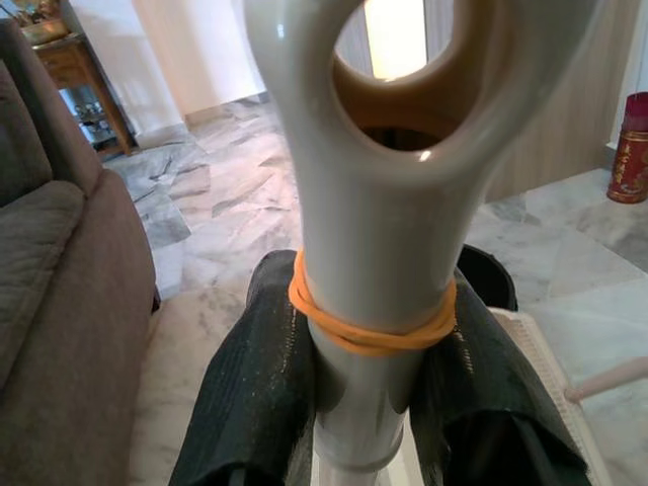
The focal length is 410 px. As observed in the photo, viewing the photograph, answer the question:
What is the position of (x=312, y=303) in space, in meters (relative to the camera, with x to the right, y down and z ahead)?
(-0.002, 0.009, 0.063)

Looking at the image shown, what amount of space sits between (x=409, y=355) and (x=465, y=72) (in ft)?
0.153

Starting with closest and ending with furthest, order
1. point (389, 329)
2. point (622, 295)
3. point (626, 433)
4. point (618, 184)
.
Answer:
point (389, 329), point (626, 433), point (622, 295), point (618, 184)

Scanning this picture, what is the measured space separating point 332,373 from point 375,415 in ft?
0.048

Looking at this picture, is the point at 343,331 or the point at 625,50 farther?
the point at 625,50

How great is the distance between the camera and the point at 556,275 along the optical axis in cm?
111.2

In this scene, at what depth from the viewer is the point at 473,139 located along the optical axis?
7.0 centimetres

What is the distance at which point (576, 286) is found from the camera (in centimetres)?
107.1

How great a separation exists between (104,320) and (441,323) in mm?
981

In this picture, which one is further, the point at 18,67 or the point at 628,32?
the point at 628,32

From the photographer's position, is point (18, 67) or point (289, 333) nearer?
point (289, 333)

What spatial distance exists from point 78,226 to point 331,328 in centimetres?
102.5

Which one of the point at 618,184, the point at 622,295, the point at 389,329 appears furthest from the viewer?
the point at 618,184

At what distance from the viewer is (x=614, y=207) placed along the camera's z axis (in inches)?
50.92

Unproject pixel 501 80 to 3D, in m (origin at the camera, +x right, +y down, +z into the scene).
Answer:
(0.027, -0.025, 0.064)

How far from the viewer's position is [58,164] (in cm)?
96.6

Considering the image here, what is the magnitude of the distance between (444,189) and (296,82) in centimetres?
3.0

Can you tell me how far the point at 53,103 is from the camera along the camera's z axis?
995mm

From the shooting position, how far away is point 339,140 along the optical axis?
67 millimetres

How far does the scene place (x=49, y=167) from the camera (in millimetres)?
943

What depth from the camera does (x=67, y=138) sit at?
100.8cm

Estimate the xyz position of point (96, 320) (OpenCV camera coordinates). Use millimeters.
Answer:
(-484, 166, 870)
